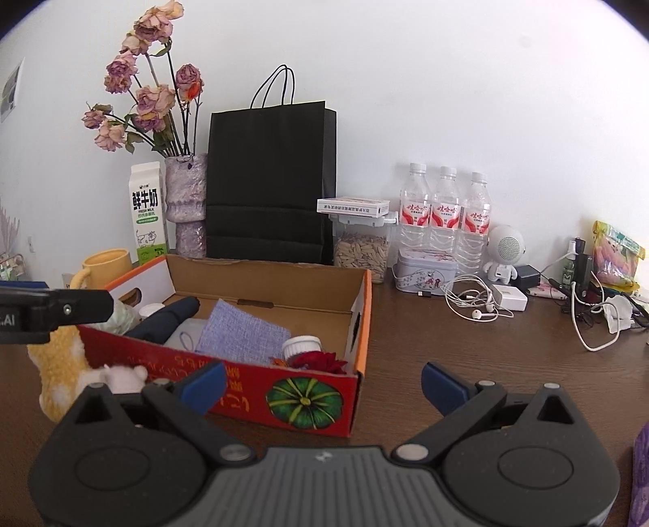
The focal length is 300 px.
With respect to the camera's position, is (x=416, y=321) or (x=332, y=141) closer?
(x=416, y=321)

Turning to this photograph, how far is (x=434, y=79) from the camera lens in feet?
1.553

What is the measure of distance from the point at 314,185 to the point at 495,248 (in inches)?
14.57

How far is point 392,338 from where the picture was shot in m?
0.380

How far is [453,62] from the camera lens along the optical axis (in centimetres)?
44.6

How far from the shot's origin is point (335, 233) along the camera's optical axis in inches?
21.53

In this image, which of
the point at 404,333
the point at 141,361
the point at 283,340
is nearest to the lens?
the point at 141,361

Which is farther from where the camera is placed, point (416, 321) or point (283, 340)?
point (416, 321)

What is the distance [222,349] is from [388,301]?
296 millimetres

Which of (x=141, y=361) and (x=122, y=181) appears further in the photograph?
(x=122, y=181)

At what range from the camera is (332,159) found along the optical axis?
1.781 feet

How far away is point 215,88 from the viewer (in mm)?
572

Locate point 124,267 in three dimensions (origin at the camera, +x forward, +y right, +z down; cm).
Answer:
(43.1, -34.3, -4.3)

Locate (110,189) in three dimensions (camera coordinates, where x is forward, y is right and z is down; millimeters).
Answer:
(746, -692, -334)

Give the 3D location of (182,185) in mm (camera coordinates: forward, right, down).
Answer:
(559, -303, -228)

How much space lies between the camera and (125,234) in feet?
2.609

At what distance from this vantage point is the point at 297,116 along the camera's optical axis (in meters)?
0.472

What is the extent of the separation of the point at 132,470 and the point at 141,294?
1.367 feet

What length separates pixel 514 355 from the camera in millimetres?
340

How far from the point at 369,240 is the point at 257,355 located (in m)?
0.306

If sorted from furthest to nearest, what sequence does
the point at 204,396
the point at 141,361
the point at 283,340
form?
1. the point at 283,340
2. the point at 141,361
3. the point at 204,396

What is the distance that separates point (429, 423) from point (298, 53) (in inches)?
28.06

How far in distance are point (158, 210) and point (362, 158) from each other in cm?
44.7
